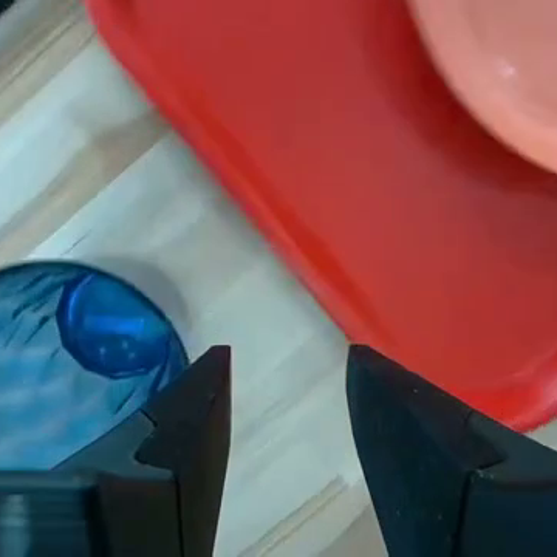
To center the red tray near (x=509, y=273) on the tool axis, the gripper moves 5.3 inches right and 1.3 inches down.
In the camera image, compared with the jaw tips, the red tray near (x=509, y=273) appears higher.
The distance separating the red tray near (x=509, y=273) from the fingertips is 8.6 inches.
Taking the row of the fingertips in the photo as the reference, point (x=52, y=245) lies above it.
